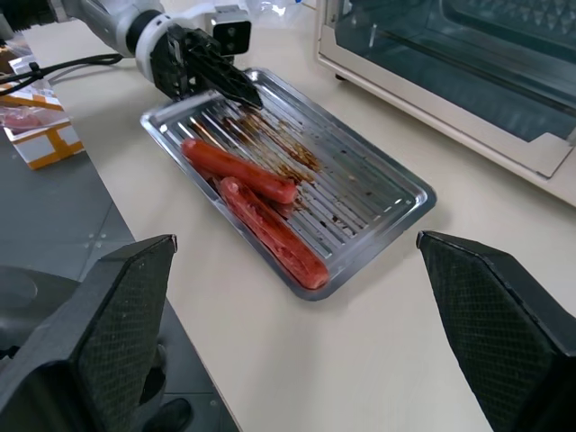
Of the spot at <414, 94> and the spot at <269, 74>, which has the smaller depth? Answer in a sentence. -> Pretty sure it's the spot at <414, 94>.
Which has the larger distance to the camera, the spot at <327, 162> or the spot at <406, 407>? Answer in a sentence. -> The spot at <327, 162> is further.
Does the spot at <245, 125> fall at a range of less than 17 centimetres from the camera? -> no
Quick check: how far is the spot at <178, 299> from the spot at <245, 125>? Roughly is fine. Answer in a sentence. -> I'd say 18 centimetres.
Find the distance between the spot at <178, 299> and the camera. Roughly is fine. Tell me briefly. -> 25 centimetres or so.
